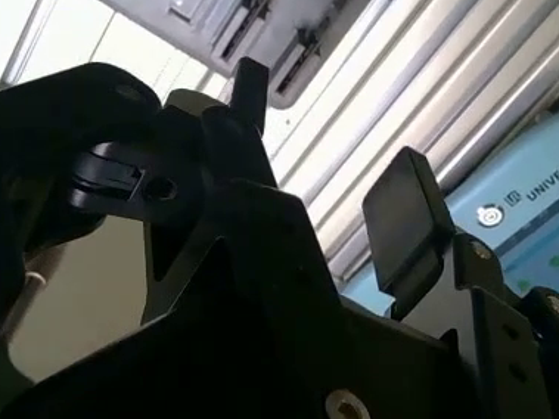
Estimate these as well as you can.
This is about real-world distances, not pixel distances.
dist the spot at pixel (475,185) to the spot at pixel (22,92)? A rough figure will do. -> About 302 mm
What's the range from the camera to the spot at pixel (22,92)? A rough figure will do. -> About 93 mm
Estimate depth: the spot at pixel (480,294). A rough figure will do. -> About 96 mm
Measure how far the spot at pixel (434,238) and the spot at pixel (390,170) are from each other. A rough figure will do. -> About 32 mm
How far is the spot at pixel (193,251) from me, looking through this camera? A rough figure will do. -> About 94 mm
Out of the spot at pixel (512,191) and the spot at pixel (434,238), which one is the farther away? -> The spot at pixel (512,191)
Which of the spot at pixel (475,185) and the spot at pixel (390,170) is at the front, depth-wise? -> The spot at pixel (390,170)
